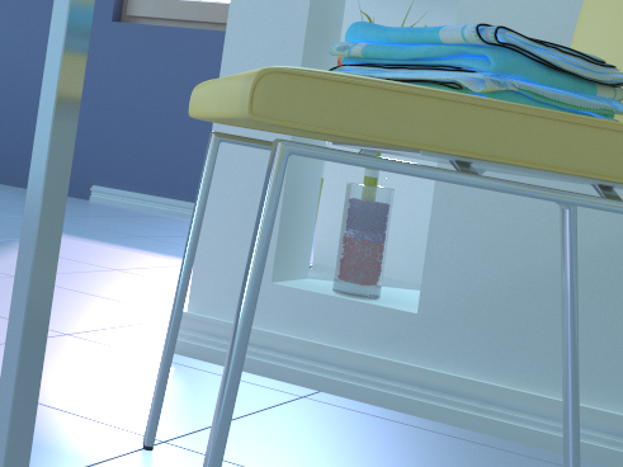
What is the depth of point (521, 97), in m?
0.978
